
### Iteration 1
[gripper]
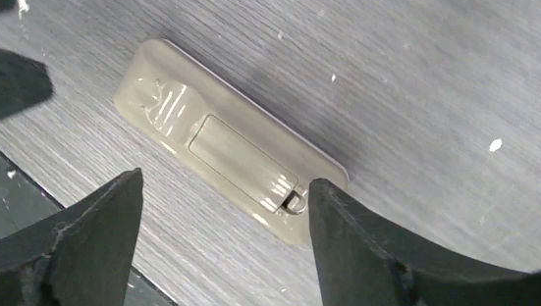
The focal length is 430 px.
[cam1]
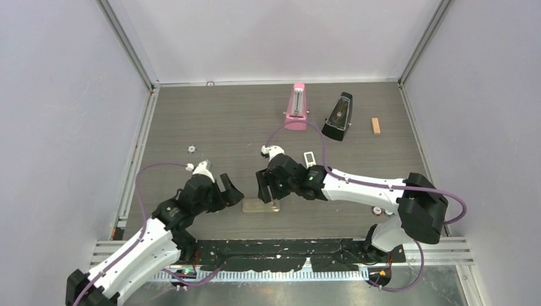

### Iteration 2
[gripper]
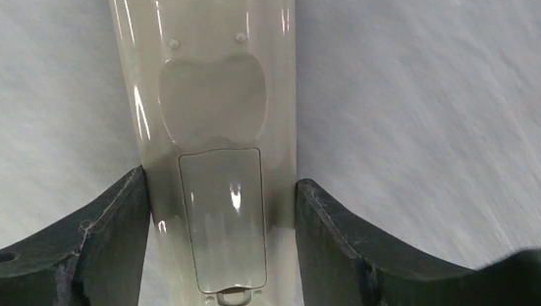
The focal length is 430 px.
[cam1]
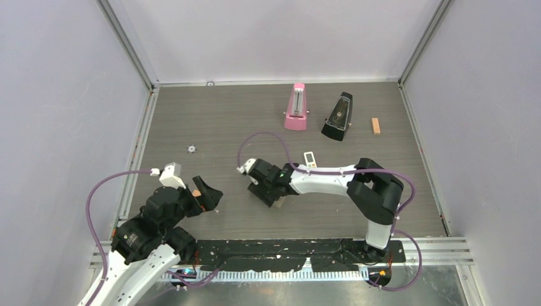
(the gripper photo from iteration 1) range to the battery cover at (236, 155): 214 millimeters.
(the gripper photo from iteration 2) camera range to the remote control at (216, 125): 126 millimeters.
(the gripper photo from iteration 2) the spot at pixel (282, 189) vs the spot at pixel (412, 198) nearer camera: The spot at pixel (282, 189).
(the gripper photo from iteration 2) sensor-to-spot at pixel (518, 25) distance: 148 millimeters.
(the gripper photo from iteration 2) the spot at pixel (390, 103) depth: 153 millimeters.
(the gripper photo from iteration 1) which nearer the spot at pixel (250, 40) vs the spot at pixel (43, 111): The spot at pixel (250, 40).
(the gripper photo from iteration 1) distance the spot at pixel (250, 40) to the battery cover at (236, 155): 61 millimeters.
